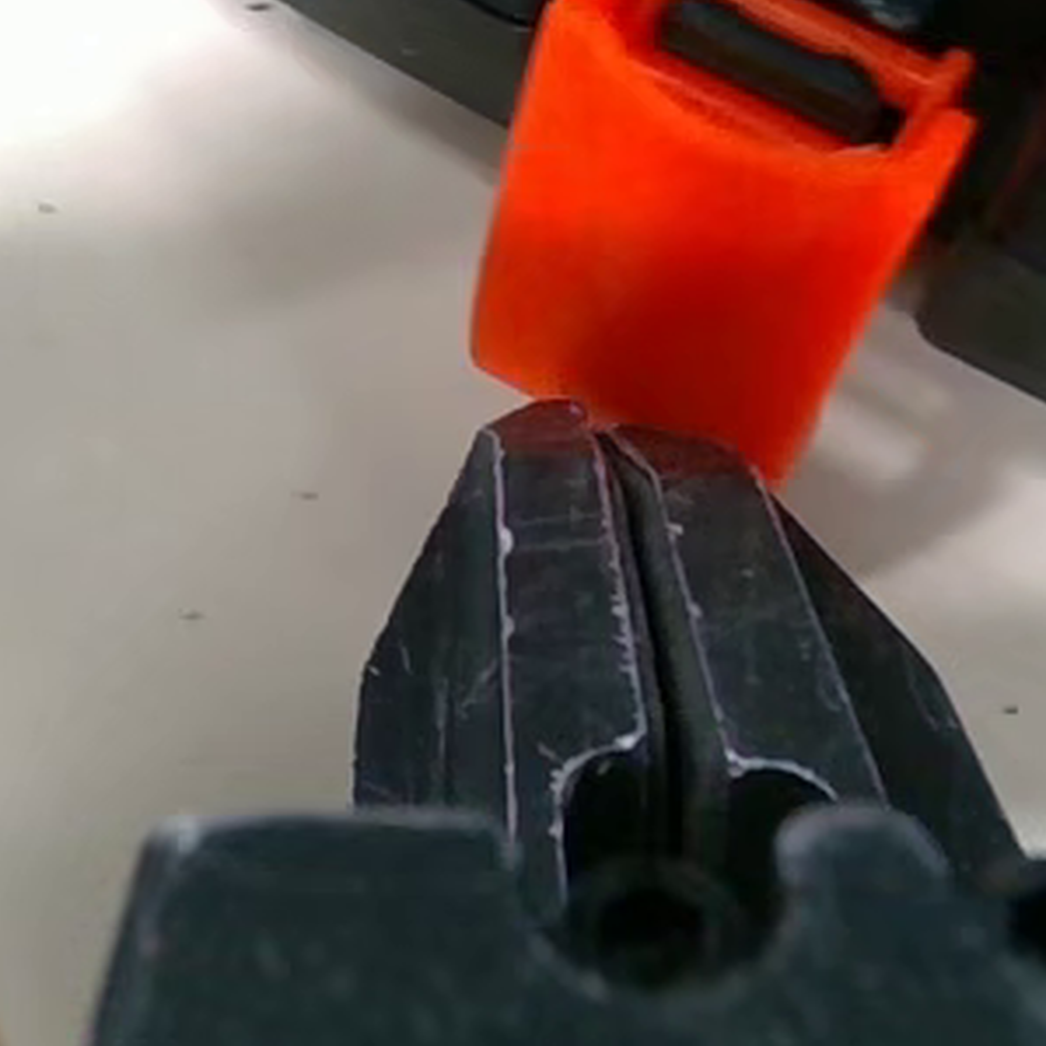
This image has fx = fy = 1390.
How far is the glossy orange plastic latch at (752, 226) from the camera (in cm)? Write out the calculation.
Actual span ≈ 2.8 cm
Endpoints: (517, 115), (884, 289)
Span in the image = sqrt((884 - 517)^2 + (289 - 115)^2) = 406 px
Distance from the camera = focal length * actual span / span in the image = 1390 * 2.8 / 406 = 9.6 cm
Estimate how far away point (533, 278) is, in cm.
11.2
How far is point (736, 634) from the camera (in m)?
0.073
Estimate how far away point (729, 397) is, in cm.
11.0
